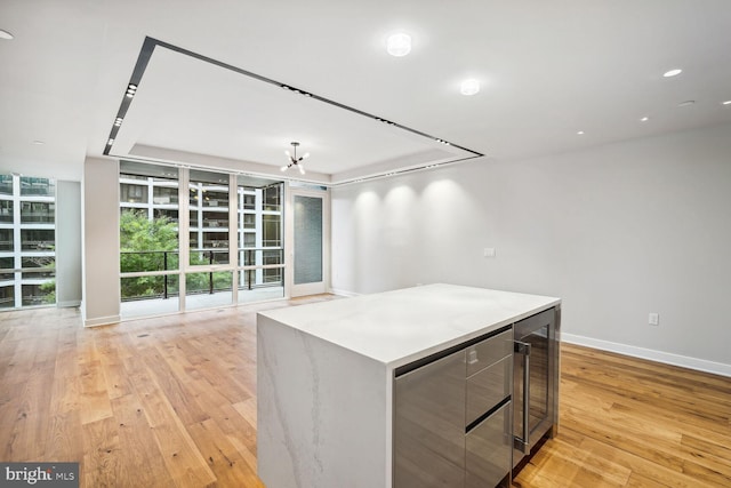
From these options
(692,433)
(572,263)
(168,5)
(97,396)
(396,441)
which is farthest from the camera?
(572,263)

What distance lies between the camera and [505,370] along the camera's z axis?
1.73 m

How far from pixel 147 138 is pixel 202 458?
4306 mm

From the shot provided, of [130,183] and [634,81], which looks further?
[130,183]

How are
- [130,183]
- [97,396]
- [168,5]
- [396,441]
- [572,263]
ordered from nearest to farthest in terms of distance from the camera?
[396,441] < [168,5] < [97,396] < [572,263] < [130,183]

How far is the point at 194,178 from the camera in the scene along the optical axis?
5.94 m

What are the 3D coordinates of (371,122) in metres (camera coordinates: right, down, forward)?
(0.07, -1.36, 3.74)

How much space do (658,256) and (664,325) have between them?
75 cm

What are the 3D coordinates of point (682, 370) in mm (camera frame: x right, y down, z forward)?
(3291, 1316, 3463)

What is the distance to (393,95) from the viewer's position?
2.81 metres

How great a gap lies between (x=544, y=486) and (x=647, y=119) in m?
3.34

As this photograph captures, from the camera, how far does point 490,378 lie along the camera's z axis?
5.34 feet

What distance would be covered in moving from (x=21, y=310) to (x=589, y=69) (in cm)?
878

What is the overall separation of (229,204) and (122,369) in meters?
3.59

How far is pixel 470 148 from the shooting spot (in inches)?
172

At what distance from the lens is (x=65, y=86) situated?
245 cm

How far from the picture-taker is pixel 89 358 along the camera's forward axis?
368cm

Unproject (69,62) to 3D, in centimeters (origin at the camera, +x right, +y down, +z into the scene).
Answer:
(-190, -117, 214)

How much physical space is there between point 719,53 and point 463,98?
157 cm

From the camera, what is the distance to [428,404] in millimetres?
1283

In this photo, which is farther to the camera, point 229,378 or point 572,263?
point 572,263

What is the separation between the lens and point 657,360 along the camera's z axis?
371cm

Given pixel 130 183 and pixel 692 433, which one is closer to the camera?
pixel 692 433
